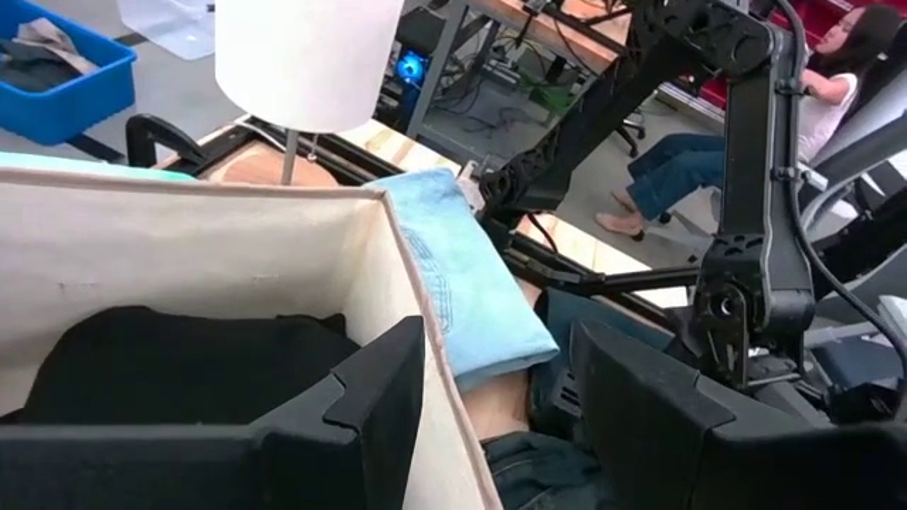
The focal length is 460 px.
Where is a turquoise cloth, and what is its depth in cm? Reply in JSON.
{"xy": [499, 340], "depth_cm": 49.3}
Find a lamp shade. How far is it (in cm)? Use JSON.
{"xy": [301, 48], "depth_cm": 38.7}
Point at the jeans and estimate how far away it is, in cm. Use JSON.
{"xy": [678, 167], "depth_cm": 226.7}
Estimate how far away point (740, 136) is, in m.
0.35
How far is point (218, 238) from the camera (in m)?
0.33
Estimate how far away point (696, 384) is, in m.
0.07
